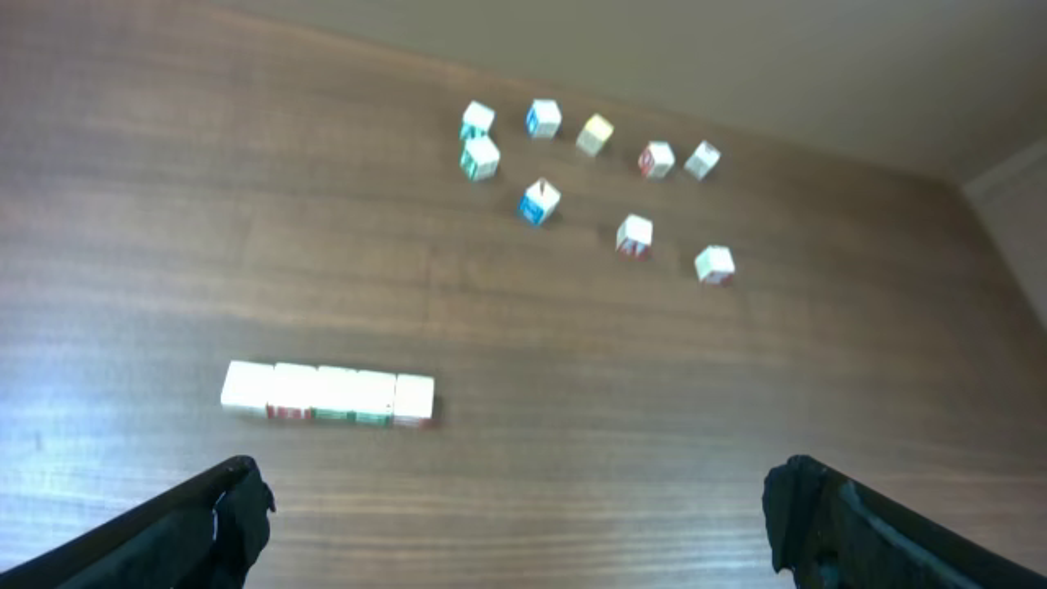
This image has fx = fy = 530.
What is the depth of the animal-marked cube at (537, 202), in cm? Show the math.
Actual size ≈ 4.3 cm
Opposite edges: (526, 218), (551, 185)
Size in the image = sqrt((551 - 526)^2 + (218 - 185)^2) = 41 px
Distance from the camera = focal length * actual size / size in the image = 530 * 4.3 / 41 = 55.6 cm
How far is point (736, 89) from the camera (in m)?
0.726
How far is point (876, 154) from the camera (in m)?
0.856
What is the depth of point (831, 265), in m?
0.714
